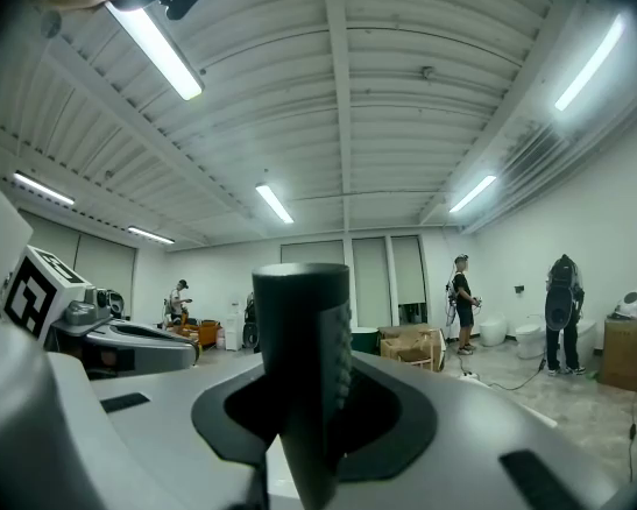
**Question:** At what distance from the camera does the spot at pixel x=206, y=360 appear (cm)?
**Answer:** Approximately 276.0 centimetres

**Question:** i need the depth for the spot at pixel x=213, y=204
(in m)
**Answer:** Approximately 2.953 metres

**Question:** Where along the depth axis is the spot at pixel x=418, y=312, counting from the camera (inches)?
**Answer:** Approximately 142.0 inches

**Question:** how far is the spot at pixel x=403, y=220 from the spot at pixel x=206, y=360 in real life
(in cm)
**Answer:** Approximately 509.1 centimetres

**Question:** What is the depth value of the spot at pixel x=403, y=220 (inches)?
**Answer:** Approximately 147.9 inches

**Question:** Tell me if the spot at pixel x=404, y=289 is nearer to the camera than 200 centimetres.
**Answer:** No

